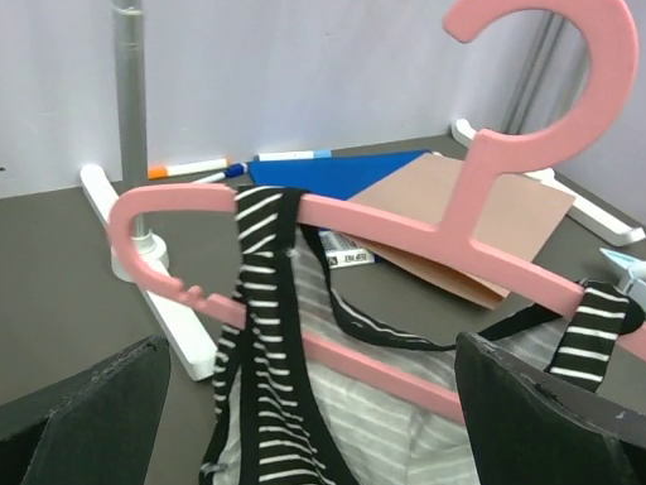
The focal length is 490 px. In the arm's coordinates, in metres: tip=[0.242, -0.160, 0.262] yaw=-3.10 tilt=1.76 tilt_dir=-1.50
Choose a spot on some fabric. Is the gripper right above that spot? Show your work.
Fabric: at (334, 483)
Going straight down, the gripper lands: below the image
Gap right in the image ≈ 0.030 m
Gap up in the image ≈ 0.047 m
Image right, in the arm's axes = (cos(yaw), sin(yaw)) = (cos(-3.10), sin(-3.10)) = (-0.999, -0.042)
Image up, in the arm's axes = (-sin(yaw), cos(yaw)) = (0.042, -0.999)
Move = gap right × image right + gap up × image up = 0.030 × (-0.999, -0.042) + 0.047 × (0.042, -0.999) = (-0.028, -0.048) m
Target = tip + move = (0.242, -0.160) + (-0.028, -0.048) = (0.214, -0.208) m
Length of the move = √((-0.028)² + (-0.048)²) = 0.056 m
Lined up (within 0.02 m)? 0.056 ≥ 0.02, so no
